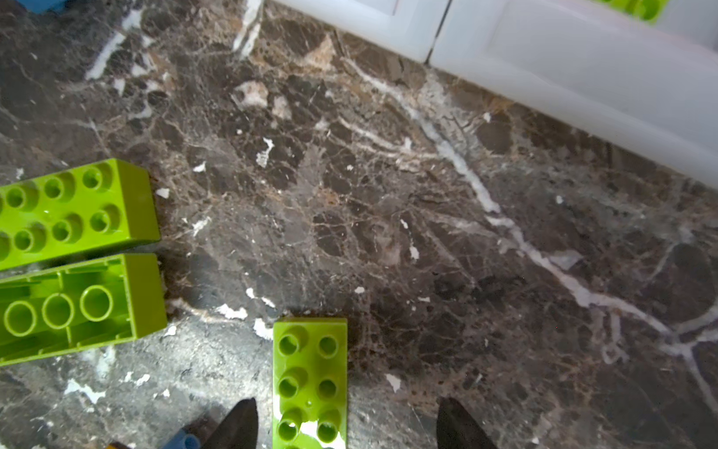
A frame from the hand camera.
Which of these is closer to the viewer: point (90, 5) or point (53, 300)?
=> Point (53, 300).
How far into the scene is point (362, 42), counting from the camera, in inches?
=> About 5.5 in.
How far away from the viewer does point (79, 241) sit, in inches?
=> About 4.5 in.
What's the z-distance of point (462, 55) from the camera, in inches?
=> About 4.2 in.
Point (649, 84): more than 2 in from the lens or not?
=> Yes.
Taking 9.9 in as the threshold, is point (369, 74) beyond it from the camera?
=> No.
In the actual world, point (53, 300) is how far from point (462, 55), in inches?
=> About 7.0 in.
